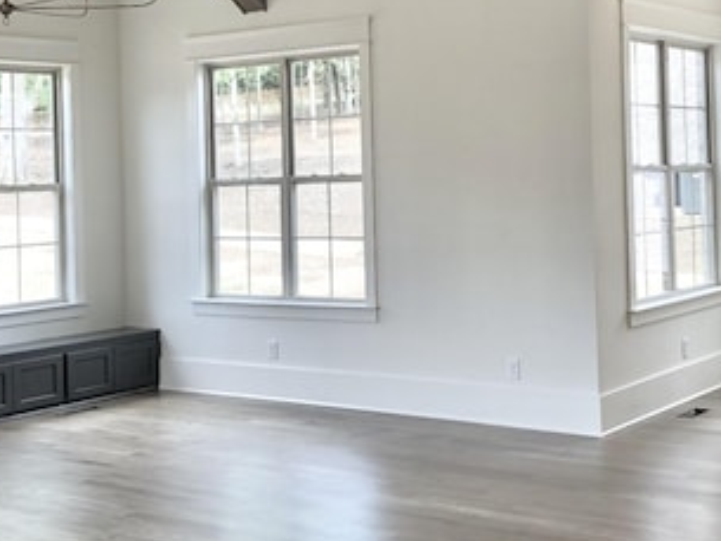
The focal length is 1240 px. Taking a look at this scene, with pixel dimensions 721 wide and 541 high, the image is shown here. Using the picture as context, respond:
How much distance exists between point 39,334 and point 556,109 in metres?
3.82

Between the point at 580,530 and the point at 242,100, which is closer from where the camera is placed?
the point at 580,530

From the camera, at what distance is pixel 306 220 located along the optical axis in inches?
317

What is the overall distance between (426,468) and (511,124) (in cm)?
201

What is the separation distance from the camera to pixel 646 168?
286 inches

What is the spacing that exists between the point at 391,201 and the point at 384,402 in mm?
1213

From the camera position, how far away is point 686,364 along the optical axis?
749 centimetres

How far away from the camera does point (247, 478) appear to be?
6.09 meters

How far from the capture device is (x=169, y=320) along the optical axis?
342 inches

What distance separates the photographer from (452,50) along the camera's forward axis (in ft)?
23.2

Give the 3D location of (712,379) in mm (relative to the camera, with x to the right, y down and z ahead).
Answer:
(2233, 691, 7781)

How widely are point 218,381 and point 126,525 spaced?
3.07 metres

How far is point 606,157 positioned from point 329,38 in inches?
78.6

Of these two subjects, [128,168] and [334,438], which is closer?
[334,438]

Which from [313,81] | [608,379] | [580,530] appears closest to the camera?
[580,530]

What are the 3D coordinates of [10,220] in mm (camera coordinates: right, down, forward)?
(-2276, -335, 8275)

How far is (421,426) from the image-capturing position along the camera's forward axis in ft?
23.3

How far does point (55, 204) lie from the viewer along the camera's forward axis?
8.52 m

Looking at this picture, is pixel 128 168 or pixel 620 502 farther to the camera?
pixel 128 168

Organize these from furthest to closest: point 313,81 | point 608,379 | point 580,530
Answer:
point 313,81 → point 608,379 → point 580,530

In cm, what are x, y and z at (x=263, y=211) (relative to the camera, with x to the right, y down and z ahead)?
(-64, -40, 828)

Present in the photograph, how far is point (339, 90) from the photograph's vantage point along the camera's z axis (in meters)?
7.79

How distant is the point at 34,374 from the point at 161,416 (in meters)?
0.88
